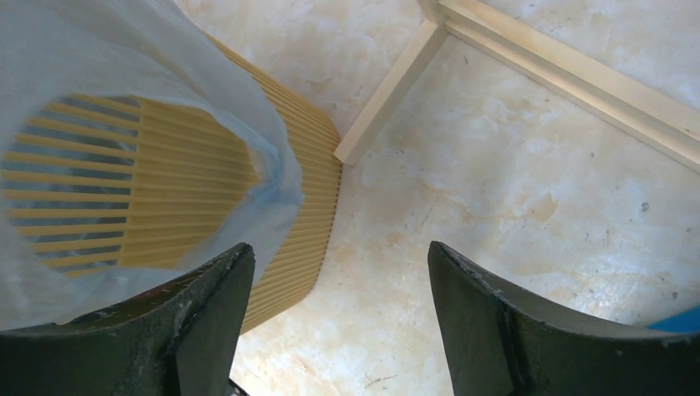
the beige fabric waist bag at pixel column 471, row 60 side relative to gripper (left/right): no beige fabric waist bag visible
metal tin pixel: not visible
forward distance from the gripper tips along the approach axis to the bag at pixel column 124, row 58 (m): 0.037
